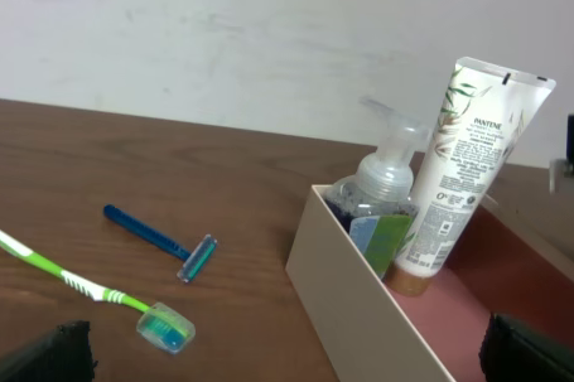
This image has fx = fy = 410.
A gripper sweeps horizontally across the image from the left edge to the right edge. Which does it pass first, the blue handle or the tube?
the blue handle
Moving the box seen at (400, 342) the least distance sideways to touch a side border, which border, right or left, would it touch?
right
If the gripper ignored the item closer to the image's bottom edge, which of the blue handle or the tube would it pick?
the tube
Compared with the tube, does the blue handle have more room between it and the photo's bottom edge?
no
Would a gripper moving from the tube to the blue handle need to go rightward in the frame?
no
